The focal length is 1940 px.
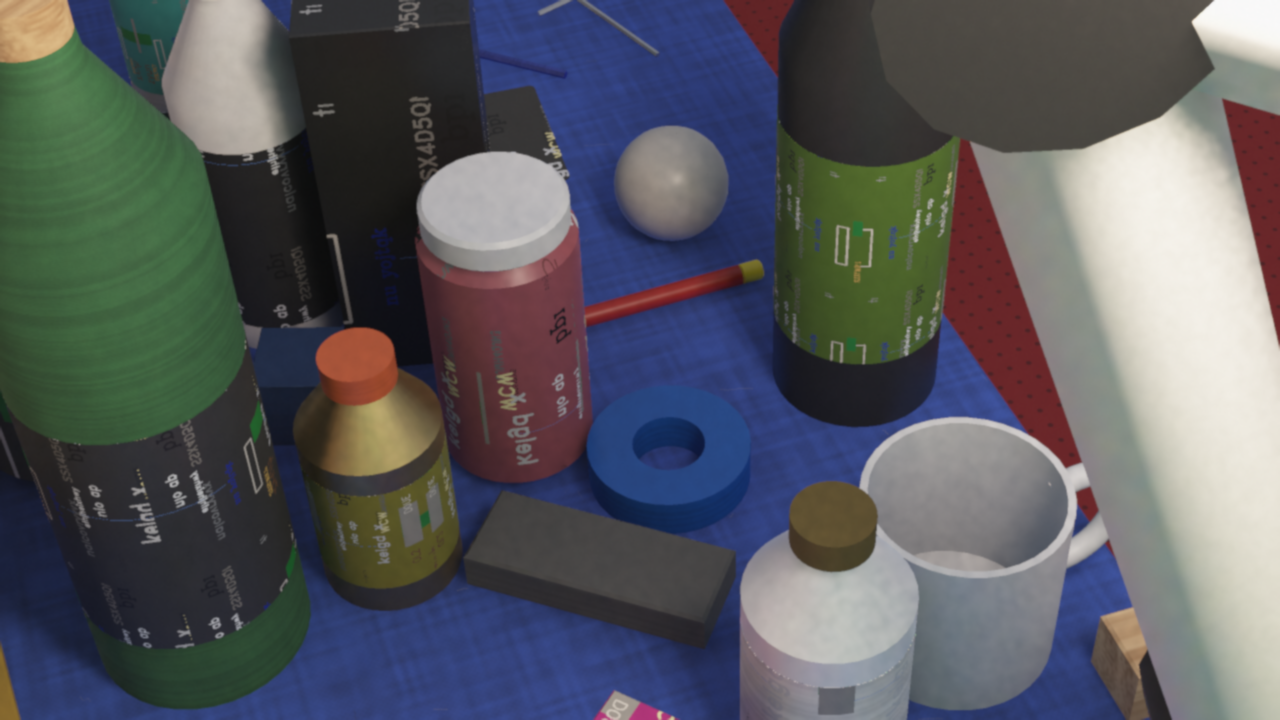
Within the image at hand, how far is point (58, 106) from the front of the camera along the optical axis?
60.5 cm

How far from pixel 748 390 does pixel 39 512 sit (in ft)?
1.058

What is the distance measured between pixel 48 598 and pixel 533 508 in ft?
0.686

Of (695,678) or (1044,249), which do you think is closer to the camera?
(1044,249)

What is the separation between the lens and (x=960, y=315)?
199.2 cm

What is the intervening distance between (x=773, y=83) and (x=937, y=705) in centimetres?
41.9

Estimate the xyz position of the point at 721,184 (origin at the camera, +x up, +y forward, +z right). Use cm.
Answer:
(8.6, 95.0, 4.0)

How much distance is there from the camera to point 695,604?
0.784 m

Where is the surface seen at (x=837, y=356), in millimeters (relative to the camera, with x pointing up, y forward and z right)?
(2, 851, 86)

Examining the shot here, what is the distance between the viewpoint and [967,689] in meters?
0.758

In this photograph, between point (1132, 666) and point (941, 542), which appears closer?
point (1132, 666)

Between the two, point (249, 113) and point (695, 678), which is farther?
point (249, 113)

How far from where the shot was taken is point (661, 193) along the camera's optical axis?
0.937 m

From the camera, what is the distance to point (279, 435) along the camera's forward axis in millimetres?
879

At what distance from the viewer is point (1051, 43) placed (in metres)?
0.360

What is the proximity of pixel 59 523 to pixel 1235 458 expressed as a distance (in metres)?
0.441

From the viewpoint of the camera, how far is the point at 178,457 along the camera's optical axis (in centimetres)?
68.6
